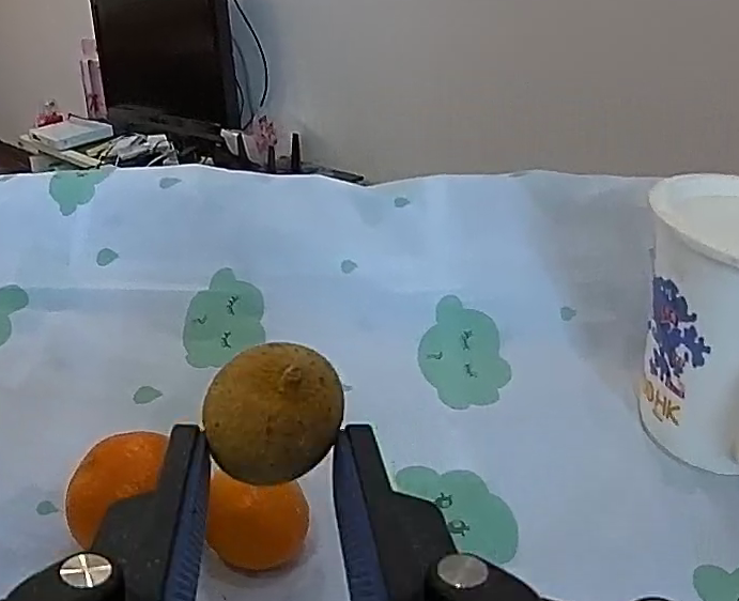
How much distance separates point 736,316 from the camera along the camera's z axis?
0.203 metres

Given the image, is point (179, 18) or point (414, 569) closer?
point (414, 569)

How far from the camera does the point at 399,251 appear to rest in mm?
341

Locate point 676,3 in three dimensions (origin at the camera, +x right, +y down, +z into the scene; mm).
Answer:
(563, -506, 989)

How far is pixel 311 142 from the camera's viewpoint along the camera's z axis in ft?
5.680

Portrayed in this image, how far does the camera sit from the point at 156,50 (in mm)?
1847

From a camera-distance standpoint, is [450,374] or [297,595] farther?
[450,374]

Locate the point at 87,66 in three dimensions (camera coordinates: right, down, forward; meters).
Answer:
(-1.086, -0.921, 2.291)

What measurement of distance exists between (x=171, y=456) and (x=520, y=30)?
1293mm

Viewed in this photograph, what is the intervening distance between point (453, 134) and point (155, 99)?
104.5 cm

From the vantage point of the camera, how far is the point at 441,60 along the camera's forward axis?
1.371m

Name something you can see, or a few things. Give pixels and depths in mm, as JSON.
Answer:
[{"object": "brownish round fruit", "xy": [272, 414], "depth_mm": 112}]

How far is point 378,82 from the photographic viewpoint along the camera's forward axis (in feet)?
4.956

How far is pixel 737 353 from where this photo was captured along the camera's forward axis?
20.8 centimetres

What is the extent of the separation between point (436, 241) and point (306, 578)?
19.4cm

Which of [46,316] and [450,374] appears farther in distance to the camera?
[46,316]

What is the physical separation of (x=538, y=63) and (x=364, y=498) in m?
1.274

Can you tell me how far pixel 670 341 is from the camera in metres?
0.235
